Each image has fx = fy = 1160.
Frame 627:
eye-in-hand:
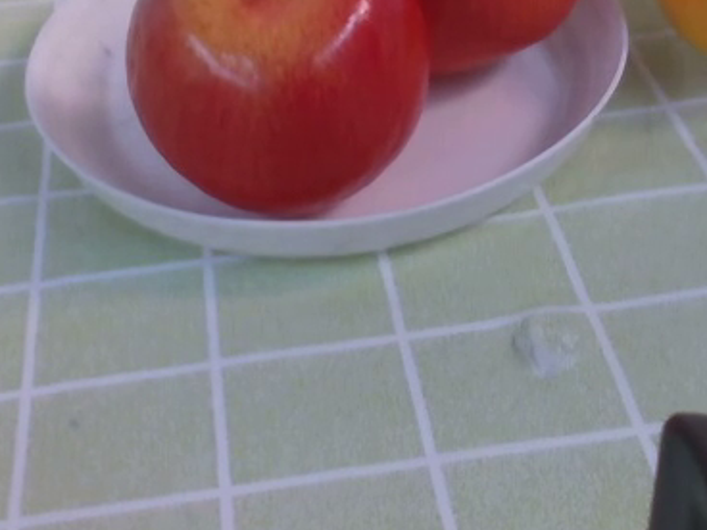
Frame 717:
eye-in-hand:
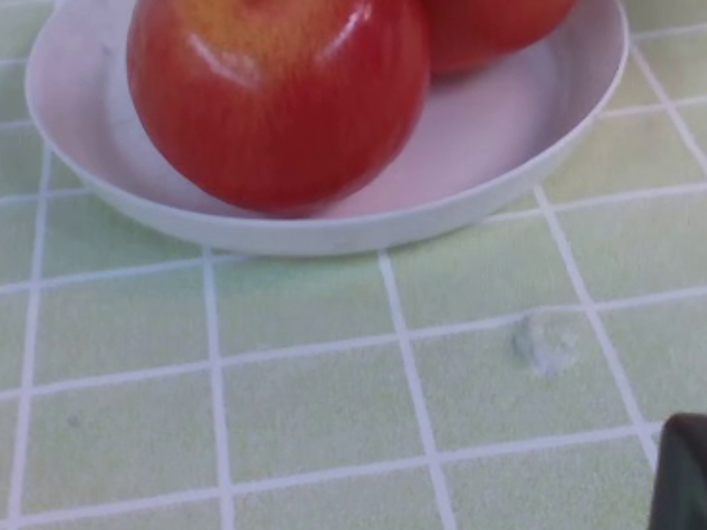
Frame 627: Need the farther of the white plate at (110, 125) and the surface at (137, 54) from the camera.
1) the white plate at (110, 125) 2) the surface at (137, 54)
1
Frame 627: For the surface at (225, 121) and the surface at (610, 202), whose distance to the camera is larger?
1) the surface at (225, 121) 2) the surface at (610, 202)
2
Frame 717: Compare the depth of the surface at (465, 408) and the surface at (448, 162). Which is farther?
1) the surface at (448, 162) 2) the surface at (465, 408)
1
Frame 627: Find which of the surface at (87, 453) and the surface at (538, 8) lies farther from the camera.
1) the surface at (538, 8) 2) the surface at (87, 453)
1
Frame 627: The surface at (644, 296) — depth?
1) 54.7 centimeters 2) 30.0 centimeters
2
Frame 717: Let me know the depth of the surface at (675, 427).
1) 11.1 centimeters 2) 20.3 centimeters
1
